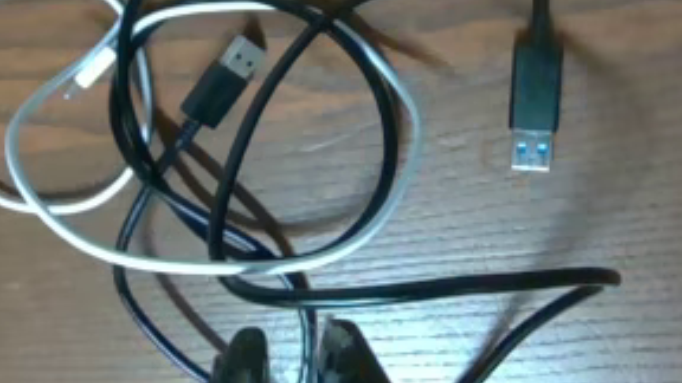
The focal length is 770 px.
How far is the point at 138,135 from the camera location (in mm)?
277

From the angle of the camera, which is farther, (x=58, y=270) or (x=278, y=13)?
(x=58, y=270)

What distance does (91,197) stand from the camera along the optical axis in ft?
0.96

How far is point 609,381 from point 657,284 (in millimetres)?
36

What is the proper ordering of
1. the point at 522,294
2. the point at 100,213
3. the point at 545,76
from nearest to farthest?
1. the point at 545,76
2. the point at 522,294
3. the point at 100,213

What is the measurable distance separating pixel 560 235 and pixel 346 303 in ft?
0.25

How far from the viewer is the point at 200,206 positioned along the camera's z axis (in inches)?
11.10

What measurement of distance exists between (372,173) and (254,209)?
1.79 inches

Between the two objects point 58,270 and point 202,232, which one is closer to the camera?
point 202,232

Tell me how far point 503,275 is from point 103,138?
15.3 centimetres

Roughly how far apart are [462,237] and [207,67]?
0.351ft

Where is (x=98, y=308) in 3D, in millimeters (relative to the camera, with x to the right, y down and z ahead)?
(-96, 46, 300)

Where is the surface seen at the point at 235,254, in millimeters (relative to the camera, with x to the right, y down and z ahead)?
(-39, 23, 282)

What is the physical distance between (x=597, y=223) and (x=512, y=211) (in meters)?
0.03

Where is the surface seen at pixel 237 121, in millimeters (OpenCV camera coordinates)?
(-37, -25, 273)

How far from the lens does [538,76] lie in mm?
242

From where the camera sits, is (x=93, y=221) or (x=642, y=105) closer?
(x=642, y=105)

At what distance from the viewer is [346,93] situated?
0.26 m

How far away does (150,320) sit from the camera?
0.970 ft

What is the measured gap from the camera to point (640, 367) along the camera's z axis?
0.846ft

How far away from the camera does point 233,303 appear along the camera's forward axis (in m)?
0.29

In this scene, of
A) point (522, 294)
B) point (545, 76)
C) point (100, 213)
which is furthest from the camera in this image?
point (100, 213)

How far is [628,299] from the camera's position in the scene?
0.25 meters
